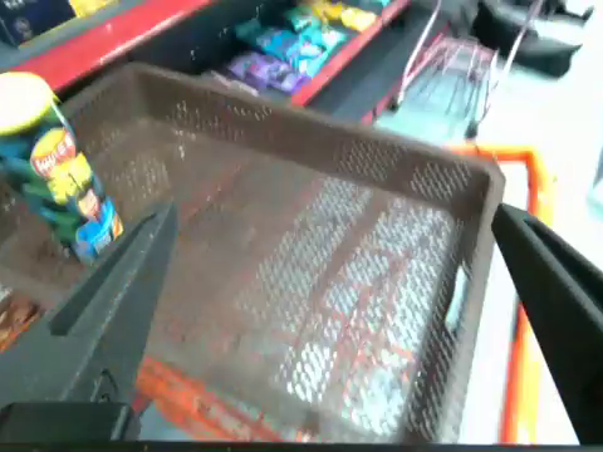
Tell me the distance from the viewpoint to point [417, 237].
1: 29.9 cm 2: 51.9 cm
2
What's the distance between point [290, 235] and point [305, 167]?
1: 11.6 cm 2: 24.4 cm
1
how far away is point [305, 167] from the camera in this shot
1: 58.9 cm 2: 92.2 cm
1
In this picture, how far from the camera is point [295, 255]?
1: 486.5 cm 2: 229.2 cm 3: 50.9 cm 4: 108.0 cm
3
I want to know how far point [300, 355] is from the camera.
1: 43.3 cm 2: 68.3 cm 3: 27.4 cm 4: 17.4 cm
1
